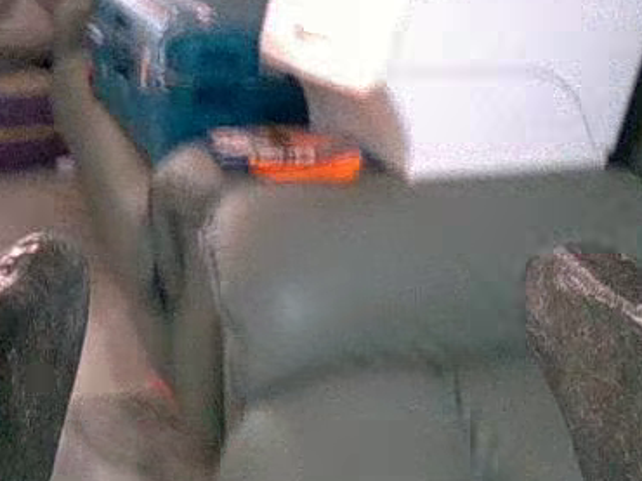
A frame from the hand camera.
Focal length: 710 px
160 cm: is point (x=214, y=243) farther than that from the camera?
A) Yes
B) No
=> B
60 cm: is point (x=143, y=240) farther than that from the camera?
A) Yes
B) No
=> A
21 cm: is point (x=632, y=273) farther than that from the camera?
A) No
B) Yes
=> A
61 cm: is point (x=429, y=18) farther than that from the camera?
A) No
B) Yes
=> B
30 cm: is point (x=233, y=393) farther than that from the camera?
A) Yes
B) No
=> A
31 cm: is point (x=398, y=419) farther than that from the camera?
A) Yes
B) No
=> A
